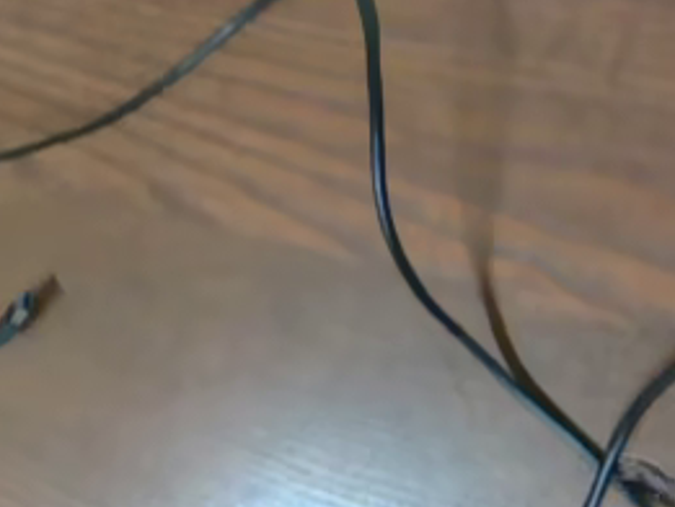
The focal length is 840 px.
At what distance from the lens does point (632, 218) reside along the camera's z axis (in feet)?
1.035

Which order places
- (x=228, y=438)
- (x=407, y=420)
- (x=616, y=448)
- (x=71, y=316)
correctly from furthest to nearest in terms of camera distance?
(x=71, y=316), (x=228, y=438), (x=407, y=420), (x=616, y=448)

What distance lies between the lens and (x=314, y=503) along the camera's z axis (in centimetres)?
34.2

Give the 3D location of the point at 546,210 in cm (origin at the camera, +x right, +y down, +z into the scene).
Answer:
(7.6, -1.5, 32.4)

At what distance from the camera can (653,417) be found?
30.8 centimetres

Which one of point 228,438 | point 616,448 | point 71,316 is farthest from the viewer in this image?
point 71,316

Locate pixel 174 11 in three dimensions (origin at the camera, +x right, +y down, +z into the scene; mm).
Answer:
(-75, -110, 380)

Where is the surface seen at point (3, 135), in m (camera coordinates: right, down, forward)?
(-0.166, -0.059, 0.405)

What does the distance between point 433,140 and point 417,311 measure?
6.7 cm

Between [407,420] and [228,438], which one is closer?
[407,420]

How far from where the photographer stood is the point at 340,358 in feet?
1.127

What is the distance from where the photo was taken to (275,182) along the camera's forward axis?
359mm

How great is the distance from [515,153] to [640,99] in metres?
0.046

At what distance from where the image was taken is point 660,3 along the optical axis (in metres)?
0.319

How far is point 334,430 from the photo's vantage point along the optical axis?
342mm

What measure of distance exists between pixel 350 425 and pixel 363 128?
0.121 m

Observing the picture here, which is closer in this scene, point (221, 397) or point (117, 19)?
point (221, 397)

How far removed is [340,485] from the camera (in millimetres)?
339

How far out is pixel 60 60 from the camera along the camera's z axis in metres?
0.398

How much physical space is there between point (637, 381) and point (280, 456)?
0.141 meters

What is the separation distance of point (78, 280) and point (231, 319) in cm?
8.1

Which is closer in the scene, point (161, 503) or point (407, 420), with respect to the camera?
point (407, 420)

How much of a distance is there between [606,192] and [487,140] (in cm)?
4.7
